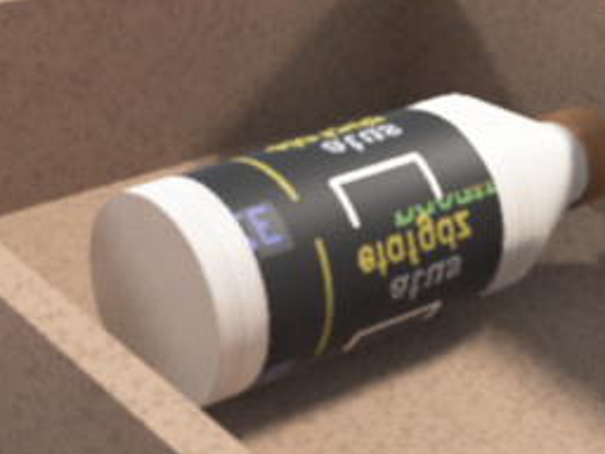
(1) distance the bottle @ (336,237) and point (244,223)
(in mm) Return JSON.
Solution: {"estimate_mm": 26}
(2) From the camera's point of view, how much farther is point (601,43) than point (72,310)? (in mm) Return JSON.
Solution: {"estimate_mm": 191}
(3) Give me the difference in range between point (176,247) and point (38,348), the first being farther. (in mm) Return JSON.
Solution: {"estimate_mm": 74}
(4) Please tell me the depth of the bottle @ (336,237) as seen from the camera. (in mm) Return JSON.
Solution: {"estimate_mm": 401}
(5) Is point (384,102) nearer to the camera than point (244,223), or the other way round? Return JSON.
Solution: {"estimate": "point (244,223)"}
